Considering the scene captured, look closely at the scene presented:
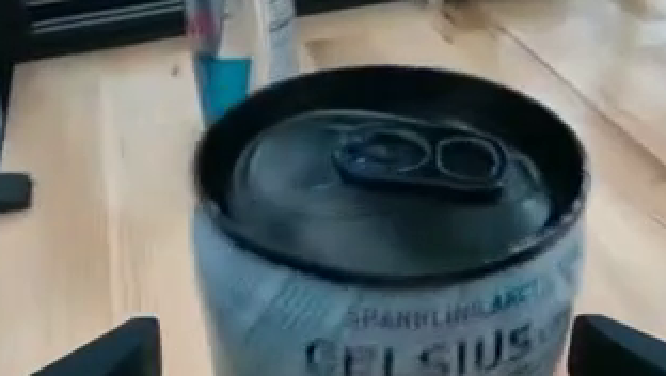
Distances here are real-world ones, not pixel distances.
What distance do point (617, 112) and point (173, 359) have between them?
0.279 m

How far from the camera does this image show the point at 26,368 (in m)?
0.262

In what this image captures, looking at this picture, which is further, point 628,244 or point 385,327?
point 628,244

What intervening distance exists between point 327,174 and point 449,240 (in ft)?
0.064

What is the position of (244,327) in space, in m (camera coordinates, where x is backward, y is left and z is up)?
(-0.086, 0.011, -0.018)

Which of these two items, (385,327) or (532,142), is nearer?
(385,327)

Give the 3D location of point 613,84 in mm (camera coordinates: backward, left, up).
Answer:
(-422, -167, 61)

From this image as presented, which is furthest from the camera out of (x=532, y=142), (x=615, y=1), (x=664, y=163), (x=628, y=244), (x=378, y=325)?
(x=615, y=1)

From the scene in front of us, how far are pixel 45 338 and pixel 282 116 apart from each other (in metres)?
0.212

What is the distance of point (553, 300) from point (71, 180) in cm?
32.2

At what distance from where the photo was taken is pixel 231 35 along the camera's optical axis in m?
0.317

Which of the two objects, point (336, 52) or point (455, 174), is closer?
point (455, 174)

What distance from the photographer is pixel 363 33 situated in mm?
490

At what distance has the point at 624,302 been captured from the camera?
28.2 cm

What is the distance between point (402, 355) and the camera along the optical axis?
80mm

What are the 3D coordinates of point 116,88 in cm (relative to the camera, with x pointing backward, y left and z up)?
(-44.2, 13.9, 6.3)

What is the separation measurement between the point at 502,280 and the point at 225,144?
0.138ft

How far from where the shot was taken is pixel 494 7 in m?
0.516

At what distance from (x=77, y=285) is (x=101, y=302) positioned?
0.017m

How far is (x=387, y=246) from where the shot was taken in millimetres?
81

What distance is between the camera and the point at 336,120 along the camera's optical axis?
104 mm

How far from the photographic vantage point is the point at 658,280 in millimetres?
291

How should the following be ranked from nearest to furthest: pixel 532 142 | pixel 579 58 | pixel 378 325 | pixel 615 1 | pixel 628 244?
pixel 378 325
pixel 532 142
pixel 628 244
pixel 579 58
pixel 615 1
